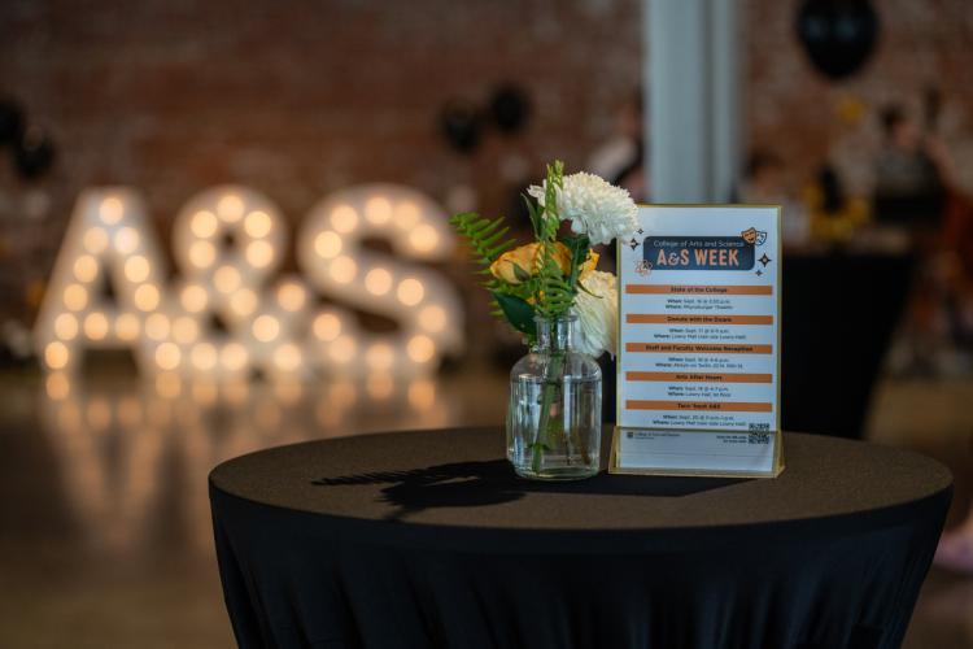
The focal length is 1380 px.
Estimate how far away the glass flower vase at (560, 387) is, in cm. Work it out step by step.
Endpoints: (558, 318), (558, 480)
Physical size ≈ 23.2 cm
Size in pixels = 480 - 318 = 162 px
Distance from the camera = focal length * physical size / size in pixels = 1380 * 23.2 / 162 = 197.6 cm
